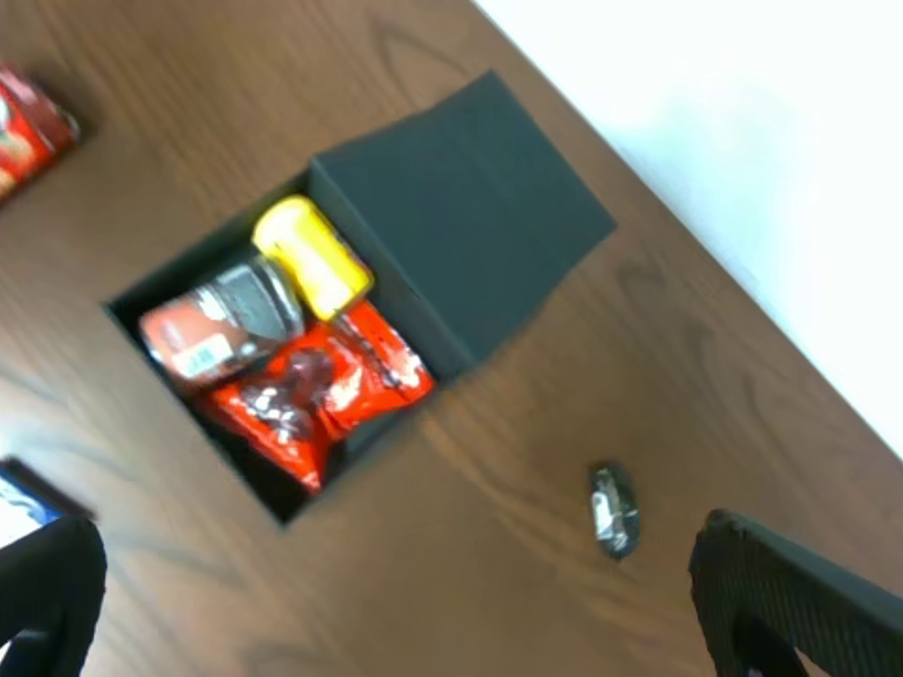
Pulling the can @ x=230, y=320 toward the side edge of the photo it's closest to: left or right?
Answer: left
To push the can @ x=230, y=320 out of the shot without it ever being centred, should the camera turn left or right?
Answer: right
